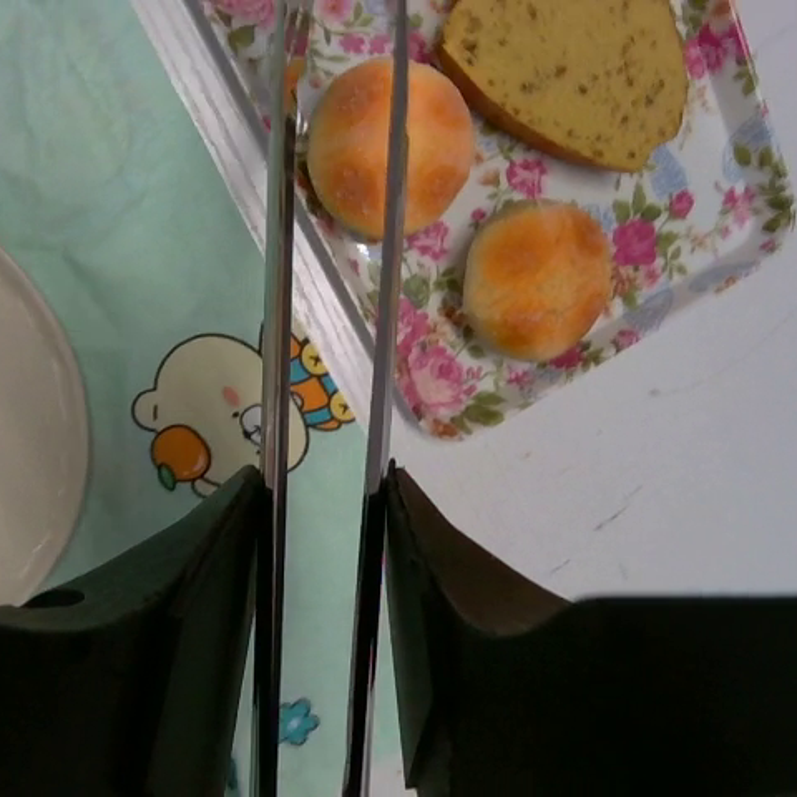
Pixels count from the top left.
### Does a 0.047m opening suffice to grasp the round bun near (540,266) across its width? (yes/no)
no

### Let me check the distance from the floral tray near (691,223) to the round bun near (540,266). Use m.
0.108m

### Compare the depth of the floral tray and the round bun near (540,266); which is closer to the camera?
the round bun

